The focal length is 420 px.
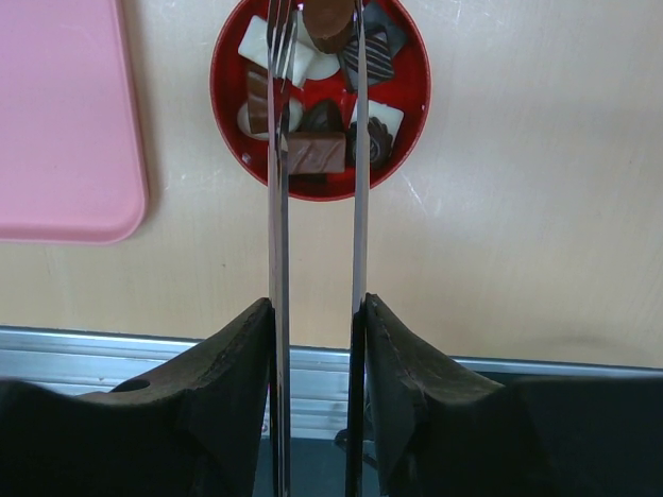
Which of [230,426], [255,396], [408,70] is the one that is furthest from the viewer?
[408,70]

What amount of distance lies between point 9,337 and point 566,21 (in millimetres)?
419

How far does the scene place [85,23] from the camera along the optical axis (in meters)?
0.223

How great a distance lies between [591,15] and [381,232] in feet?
0.544

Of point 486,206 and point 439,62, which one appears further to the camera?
point 486,206

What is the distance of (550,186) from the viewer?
0.863 feet

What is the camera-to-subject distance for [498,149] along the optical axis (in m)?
0.254

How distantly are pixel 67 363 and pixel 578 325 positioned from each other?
1.262ft

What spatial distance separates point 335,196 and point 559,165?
0.144m

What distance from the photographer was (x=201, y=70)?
23.5 cm

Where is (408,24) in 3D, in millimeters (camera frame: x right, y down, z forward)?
(36, -104, 195)

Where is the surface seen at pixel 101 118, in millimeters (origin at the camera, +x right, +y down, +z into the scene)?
(-133, -75, 242)

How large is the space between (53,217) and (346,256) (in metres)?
0.190

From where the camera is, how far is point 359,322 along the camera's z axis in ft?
0.439

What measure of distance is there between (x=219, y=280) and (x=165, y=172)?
0.080m

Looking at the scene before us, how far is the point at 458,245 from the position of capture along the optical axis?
28.0 centimetres

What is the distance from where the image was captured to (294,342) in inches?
12.21

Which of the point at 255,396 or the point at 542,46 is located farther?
the point at 542,46

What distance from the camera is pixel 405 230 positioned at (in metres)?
0.275

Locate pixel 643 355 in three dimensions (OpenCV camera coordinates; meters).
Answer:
(0.240, 0.082, 0.317)

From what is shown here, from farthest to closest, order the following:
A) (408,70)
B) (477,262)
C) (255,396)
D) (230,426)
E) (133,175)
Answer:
(477,262)
(133,175)
(408,70)
(255,396)
(230,426)

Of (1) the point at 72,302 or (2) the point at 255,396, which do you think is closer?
(2) the point at 255,396

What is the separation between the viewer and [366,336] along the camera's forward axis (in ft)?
0.426
